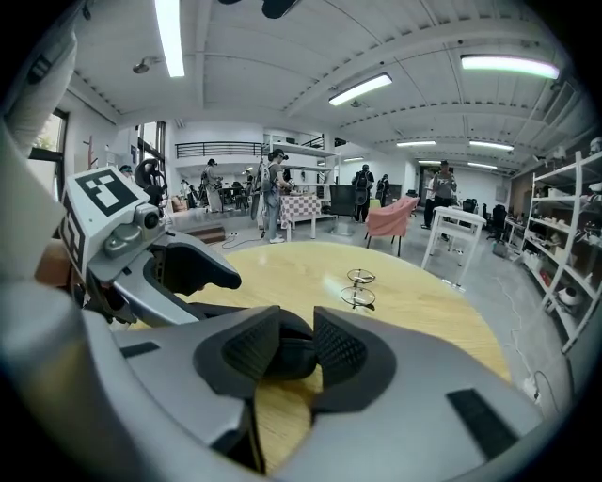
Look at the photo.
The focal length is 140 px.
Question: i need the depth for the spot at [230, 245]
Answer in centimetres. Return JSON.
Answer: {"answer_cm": 232.3}

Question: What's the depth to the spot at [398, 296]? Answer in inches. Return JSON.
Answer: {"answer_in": 8.5}

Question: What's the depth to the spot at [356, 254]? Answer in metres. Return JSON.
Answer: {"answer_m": 0.375}

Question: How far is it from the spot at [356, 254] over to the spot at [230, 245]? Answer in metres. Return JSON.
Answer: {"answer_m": 2.374}

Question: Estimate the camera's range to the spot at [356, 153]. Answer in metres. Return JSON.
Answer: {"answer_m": 4.996}

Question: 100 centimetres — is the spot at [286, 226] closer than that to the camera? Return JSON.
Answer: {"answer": false}

